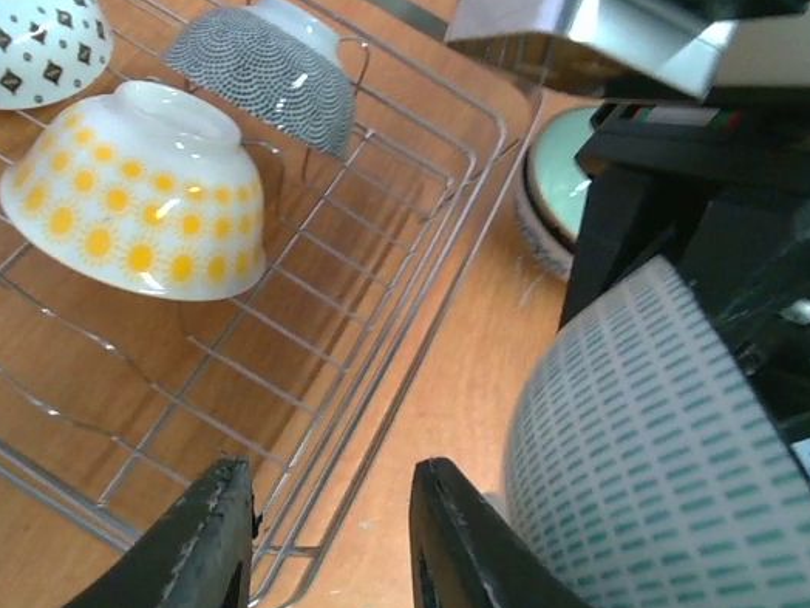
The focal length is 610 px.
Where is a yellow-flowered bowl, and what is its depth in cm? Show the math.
Location: (138, 195)
Edge pixels: (33, 147), (261, 230)
Size in pixels = sqrt((261 - 33)**2 + (230 - 147)**2) = 243 px
Real size ~ 9.8 cm
Depth = focal length * real size / size in pixels = 610 * 9.8 / 243 = 24.6 cm
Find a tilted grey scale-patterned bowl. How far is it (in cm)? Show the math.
Location: (277, 67)
Edge pixels: (198, 19), (354, 104)
Size in pixels = sqrt((354 - 198)**2 + (104 - 19)**2) = 178 px
Real size ~ 8.9 cm
Depth = focal length * real size / size in pixels = 610 * 8.9 / 178 = 30.5 cm
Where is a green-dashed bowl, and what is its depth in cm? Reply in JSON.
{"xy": [657, 483], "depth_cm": 7.6}
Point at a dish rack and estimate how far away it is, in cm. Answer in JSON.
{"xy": [456, 257], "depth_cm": 40.6}
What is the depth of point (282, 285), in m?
0.362
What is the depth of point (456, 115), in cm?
47.5
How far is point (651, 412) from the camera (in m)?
0.081
